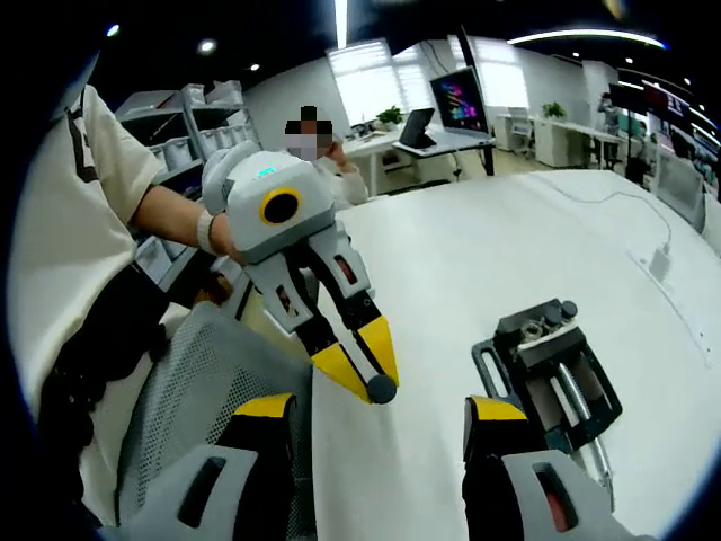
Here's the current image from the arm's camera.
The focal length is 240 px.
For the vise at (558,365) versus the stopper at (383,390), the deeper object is the vise.
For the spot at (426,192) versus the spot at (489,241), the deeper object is the spot at (426,192).
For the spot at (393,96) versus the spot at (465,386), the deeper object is the spot at (393,96).
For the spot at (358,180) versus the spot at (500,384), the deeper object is the spot at (358,180).
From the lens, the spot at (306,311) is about 15 centimetres away.
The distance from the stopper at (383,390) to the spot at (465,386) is 12 centimetres.
